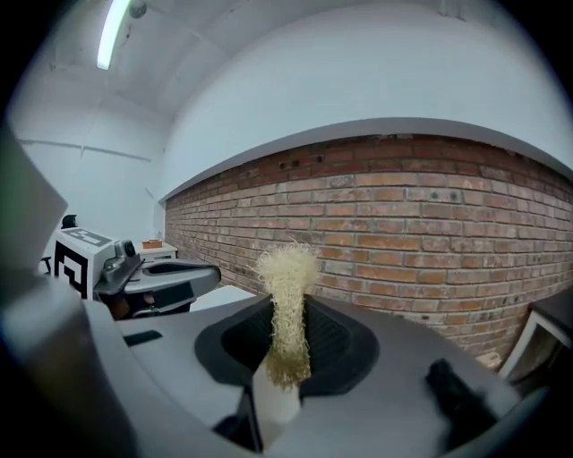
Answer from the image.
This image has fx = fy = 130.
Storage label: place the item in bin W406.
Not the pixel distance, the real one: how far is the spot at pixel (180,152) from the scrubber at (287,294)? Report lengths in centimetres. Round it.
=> 189 cm
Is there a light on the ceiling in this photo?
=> Yes, a long bright light is on the ceiling.
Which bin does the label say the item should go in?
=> Bin W406
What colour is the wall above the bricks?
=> The wall above the bricks is white.
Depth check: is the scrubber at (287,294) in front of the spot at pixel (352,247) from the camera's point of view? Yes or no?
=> Yes
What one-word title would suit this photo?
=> Gripper
